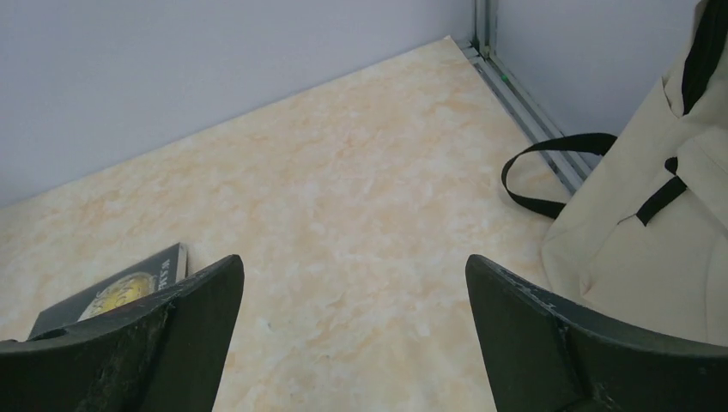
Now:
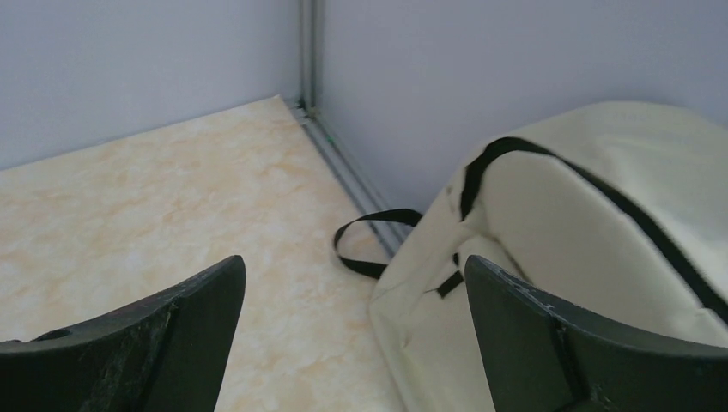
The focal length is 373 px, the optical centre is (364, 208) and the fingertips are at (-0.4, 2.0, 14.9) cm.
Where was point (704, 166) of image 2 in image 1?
out of view
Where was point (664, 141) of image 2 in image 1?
out of view
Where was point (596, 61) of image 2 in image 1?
out of view
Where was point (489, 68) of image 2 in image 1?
out of view
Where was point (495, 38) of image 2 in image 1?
out of view
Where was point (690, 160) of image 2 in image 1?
out of view
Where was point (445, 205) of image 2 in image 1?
[660, 100]
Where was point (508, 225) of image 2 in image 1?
out of view
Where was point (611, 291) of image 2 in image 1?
out of view
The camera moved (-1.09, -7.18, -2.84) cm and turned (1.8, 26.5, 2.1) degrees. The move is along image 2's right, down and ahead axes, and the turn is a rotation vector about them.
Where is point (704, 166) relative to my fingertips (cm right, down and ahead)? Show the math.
Match in image 1: out of view, so can't triangulate
Depth by eye ≈ 21.5 cm
Right of the camera ≈ 19.9 cm
Down from the camera ≈ -2.5 cm
Offset = (right, down, depth) - fingertips = (19.9, -2.5, 21.5) - (-0.4, 2.0, 14.9) = (20.3, -4.5, 6.6) cm
Would the fingertips close on that exact spot? no
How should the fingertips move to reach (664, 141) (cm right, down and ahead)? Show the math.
Match in image 1: out of view, so can't triangulate
Depth by eye ≈ 22.8 cm
Right of the camera ≈ 18.7 cm
Down from the camera ≈ -4.2 cm
Offset = (right, down, depth) - fingertips = (18.7, -4.2, 22.8) - (-0.4, 2.0, 14.9) = (19.1, -6.2, 7.9) cm
Would the fingertips close on that exact spot? no
